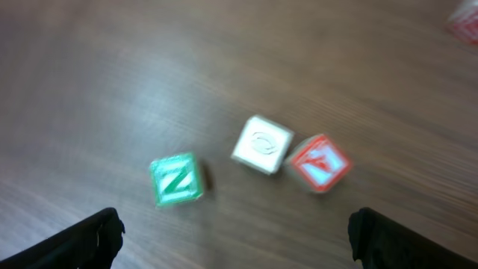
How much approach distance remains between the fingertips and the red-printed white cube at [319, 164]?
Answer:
approximately 6.5 cm
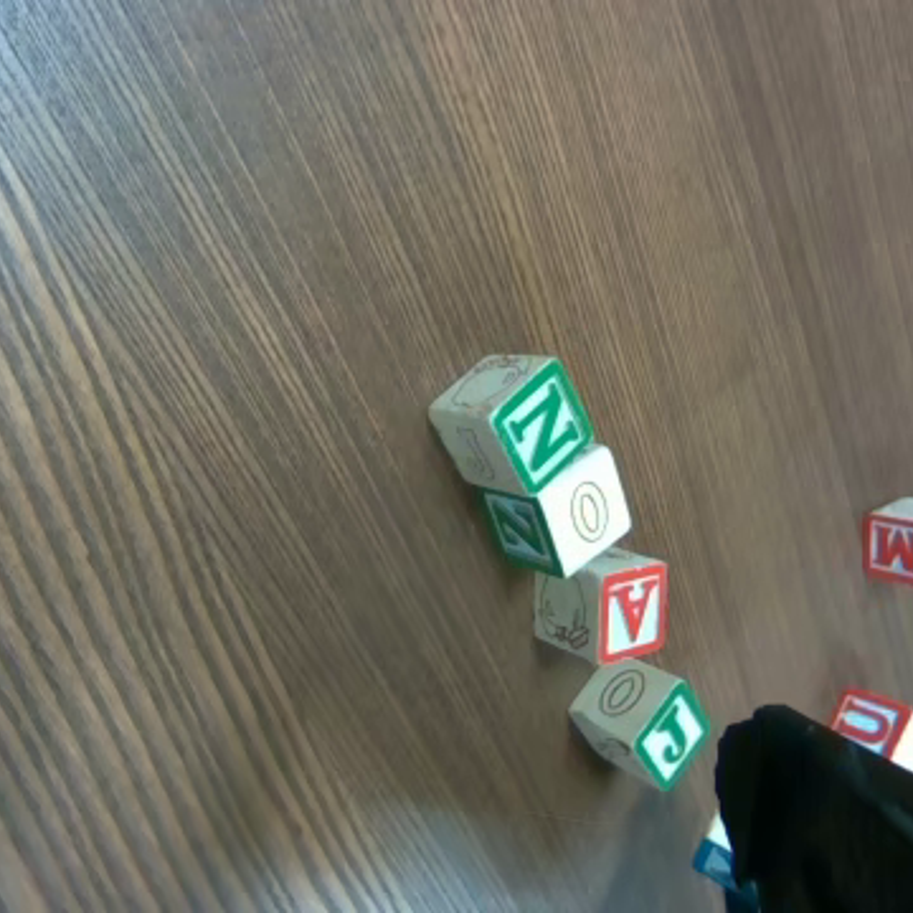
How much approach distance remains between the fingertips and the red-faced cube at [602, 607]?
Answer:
approximately 13.5 cm
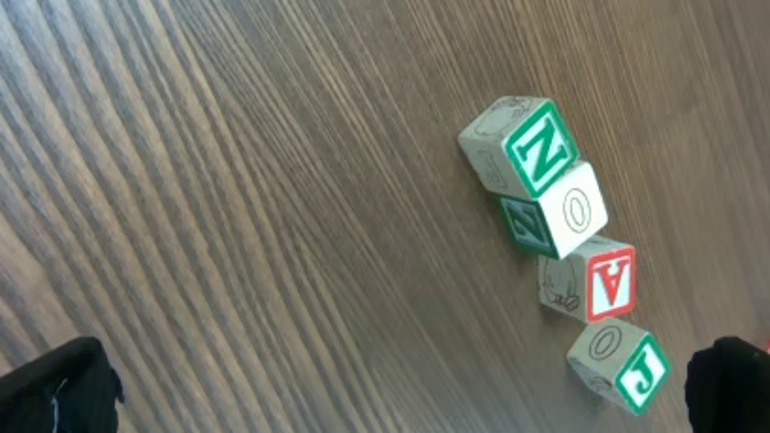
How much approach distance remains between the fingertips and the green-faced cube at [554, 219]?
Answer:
approximately 13.5 cm
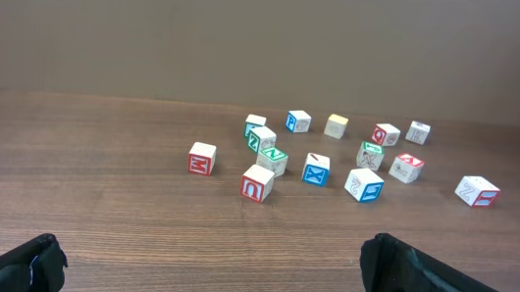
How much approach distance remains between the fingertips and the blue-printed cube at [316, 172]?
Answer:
approximately 28.7 cm
